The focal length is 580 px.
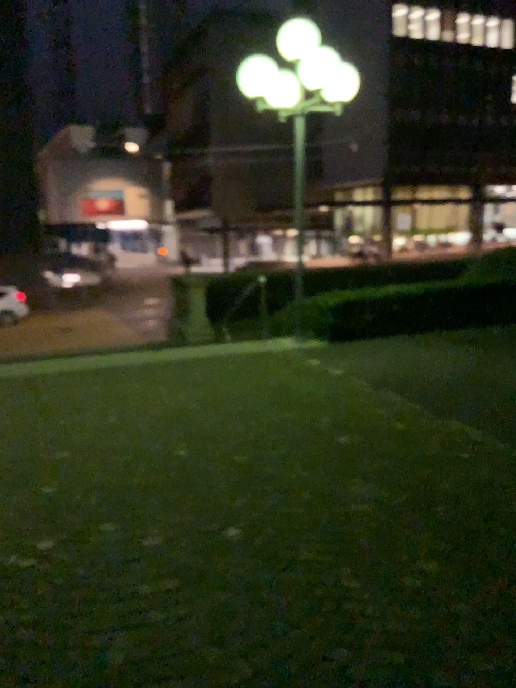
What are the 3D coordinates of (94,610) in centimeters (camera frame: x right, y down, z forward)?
(-68, 115, 244)

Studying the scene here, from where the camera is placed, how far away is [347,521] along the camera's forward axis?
10.2 ft

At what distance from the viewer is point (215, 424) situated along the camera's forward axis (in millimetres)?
4840

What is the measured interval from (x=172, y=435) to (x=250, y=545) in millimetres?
1814

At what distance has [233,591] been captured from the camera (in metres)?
2.55

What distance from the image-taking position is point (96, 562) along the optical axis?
111 inches

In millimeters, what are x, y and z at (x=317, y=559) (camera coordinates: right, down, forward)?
(287, 1059, 2777)

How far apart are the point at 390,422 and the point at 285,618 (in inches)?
102

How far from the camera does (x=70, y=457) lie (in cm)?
417

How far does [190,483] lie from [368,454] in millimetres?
1254

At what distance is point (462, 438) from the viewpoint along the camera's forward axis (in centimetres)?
433

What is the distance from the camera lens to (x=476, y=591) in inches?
98.3

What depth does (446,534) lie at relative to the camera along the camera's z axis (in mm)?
2967

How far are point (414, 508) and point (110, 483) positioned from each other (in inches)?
73.3

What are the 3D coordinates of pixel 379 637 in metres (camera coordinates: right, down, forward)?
(0.47, 1.15, 2.24)

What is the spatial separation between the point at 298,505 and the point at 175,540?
743mm

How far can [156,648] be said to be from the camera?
2211 mm
